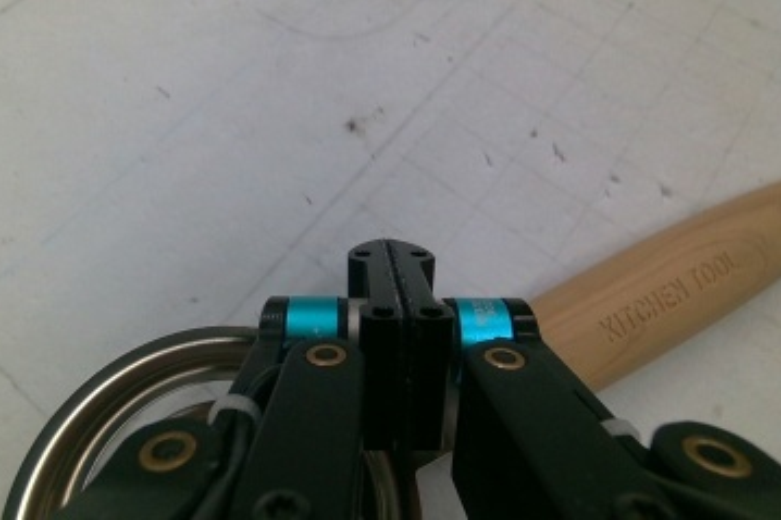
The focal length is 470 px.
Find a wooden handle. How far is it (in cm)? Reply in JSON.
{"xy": [664, 292], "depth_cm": 10.2}
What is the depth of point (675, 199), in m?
0.126
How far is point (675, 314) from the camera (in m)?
0.102
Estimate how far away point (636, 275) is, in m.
0.102
